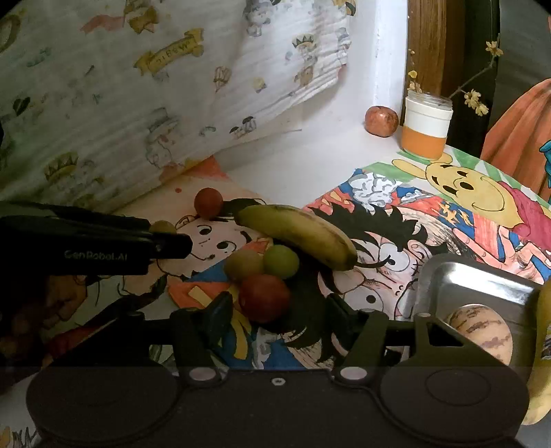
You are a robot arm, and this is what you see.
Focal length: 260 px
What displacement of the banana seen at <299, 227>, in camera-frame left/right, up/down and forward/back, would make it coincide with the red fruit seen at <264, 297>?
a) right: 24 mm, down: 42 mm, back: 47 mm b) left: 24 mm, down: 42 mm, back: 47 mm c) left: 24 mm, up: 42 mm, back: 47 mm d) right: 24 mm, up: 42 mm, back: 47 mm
b) left: 24 mm, down: 42 mm, back: 47 mm
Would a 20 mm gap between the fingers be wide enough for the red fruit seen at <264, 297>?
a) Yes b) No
b) No
